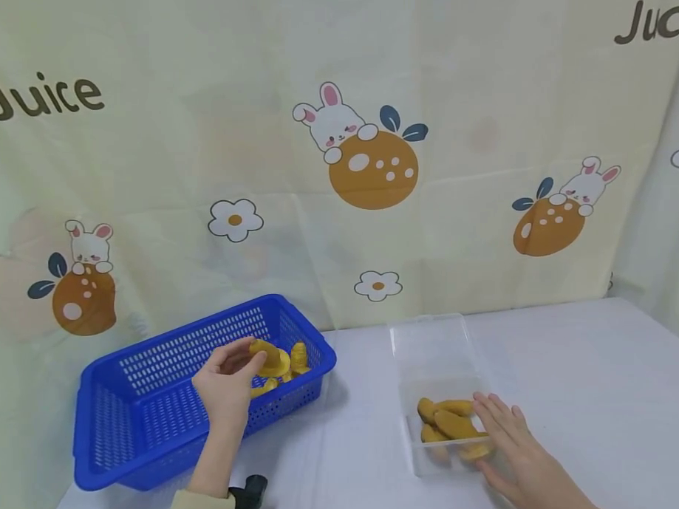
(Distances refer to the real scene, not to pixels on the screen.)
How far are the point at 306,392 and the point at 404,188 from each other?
384mm

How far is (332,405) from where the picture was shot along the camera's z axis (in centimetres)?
59.5

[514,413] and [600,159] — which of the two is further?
[600,159]

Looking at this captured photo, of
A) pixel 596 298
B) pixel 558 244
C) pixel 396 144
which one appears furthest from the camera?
pixel 596 298

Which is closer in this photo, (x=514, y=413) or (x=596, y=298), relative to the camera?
(x=514, y=413)

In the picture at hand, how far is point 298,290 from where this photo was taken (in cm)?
71.4

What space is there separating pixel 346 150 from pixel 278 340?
1.497 ft

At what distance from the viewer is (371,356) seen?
681 mm

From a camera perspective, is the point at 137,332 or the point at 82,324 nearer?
the point at 82,324

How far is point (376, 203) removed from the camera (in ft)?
1.89

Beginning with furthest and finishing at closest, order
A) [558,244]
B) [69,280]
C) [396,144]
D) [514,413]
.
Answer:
1. [558,244]
2. [69,280]
3. [396,144]
4. [514,413]

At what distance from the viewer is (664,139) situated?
0.63 m

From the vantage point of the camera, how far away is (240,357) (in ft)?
1.64

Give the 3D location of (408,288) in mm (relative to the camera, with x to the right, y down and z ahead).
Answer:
(134, 71, 693)

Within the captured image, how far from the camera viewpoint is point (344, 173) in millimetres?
544

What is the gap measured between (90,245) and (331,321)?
0.46 meters

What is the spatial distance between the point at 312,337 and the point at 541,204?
46.4cm

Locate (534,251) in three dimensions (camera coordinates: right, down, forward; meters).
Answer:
(0.363, -0.007, 0.657)

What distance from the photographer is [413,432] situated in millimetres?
525

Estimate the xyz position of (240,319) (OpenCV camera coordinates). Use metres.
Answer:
(-0.195, 0.142, 0.729)

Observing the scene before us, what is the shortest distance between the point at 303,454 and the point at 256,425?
0.272 feet

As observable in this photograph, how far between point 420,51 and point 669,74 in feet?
1.31

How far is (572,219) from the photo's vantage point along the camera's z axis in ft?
2.03
